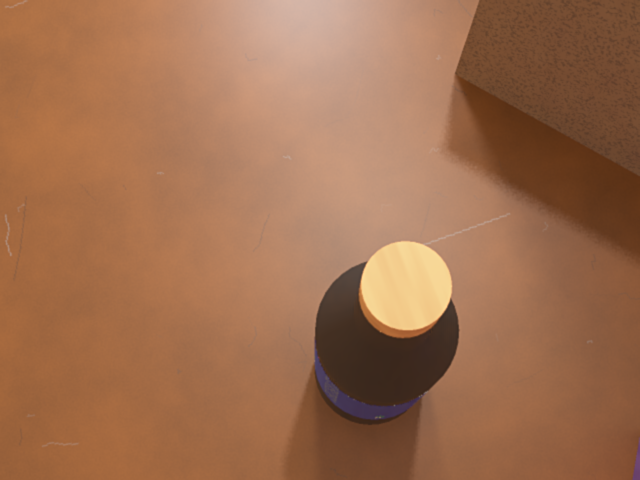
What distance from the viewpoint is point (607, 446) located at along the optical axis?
0.571m

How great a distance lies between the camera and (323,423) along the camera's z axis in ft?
1.878

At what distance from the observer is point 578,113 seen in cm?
57.9

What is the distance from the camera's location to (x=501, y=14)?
20.85 inches

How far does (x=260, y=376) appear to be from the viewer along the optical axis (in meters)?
0.578

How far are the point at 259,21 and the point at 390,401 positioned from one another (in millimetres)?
278

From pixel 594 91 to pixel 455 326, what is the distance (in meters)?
0.177

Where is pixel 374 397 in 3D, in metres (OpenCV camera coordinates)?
(0.022, 0.064, 0.436)

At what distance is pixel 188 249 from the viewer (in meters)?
0.594

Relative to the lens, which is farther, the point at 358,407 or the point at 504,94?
the point at 504,94

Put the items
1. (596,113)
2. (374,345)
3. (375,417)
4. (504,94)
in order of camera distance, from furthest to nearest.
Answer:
(504,94) > (596,113) > (375,417) > (374,345)

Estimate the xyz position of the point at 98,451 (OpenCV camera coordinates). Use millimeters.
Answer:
(-117, 112, 568)

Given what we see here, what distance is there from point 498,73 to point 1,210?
11.28 inches

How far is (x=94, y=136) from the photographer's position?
2.000 ft

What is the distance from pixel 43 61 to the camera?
620mm

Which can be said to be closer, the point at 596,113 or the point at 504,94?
the point at 596,113

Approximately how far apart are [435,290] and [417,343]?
0.042 metres
